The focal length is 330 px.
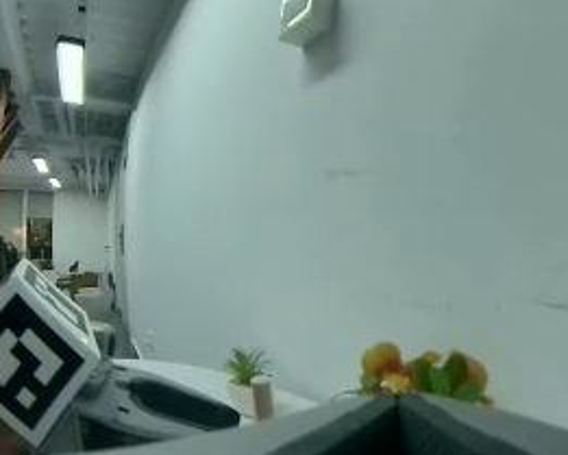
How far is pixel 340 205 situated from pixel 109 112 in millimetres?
4005

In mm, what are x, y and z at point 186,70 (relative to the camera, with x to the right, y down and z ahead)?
(-418, -614, 1302)

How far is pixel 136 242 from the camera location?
8.228 ft

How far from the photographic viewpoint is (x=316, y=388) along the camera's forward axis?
0.454 metres

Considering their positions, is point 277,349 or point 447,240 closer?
point 447,240

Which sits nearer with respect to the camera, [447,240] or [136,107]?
[447,240]

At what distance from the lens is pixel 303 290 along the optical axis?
48.4 centimetres

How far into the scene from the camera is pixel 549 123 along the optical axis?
18.7cm

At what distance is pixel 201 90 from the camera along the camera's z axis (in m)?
1.046

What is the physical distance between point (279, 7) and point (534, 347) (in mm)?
713

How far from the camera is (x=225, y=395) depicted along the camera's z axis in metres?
0.504

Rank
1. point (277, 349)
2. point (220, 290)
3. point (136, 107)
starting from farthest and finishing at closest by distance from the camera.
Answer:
point (136, 107) > point (220, 290) > point (277, 349)

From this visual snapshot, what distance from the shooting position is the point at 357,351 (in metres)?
0.378

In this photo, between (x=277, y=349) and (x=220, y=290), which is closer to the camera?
(x=277, y=349)

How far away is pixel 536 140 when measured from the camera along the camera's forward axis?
0.645 feet

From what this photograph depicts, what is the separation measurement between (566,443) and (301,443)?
0.070 m

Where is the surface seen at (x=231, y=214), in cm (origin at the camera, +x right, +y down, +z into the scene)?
(-11.3, -2.8, 74.0)

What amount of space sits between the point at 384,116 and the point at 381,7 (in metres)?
0.153

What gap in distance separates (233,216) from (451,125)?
1.744ft

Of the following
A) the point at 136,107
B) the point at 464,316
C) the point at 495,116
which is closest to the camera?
the point at 495,116

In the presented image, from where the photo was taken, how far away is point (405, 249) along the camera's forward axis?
0.316m

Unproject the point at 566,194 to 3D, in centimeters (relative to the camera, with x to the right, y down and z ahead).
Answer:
(20.1, -2.5, 17.6)

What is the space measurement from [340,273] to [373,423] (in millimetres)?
322
